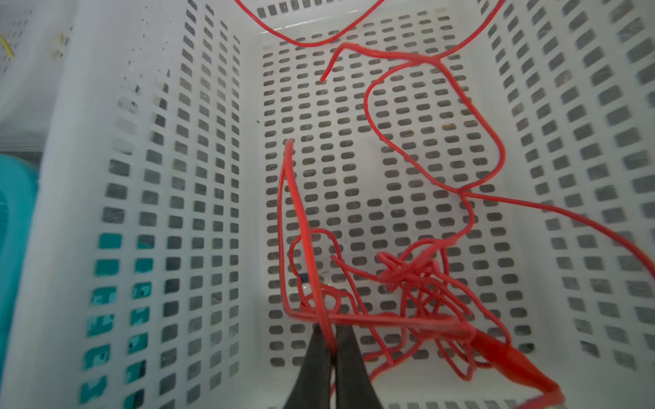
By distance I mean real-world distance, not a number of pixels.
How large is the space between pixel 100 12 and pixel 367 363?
0.232m

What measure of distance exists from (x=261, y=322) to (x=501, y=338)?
15.6 cm

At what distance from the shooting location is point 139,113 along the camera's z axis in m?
0.117

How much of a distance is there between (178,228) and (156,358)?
58 mm

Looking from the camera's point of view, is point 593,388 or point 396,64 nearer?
point 593,388

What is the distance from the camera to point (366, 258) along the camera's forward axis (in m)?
0.162

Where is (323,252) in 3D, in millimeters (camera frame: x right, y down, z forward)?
(-5, 38, 167)

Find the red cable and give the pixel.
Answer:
[418,276]

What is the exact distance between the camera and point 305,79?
202mm

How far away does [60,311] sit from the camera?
82mm

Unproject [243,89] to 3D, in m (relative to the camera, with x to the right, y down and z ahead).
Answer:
(-0.075, -0.086, 0.196)

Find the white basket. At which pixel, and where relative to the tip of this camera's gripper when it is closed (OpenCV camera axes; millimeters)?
(81,123), offset (-105, -79, 3)

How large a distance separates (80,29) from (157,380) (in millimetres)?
157

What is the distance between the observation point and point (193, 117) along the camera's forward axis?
0.147 metres

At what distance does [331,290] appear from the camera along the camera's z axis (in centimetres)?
15.9

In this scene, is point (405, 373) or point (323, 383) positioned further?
point (405, 373)

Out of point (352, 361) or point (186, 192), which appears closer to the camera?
point (352, 361)

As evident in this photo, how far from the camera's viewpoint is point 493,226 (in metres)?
0.155

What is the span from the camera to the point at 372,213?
0.168m
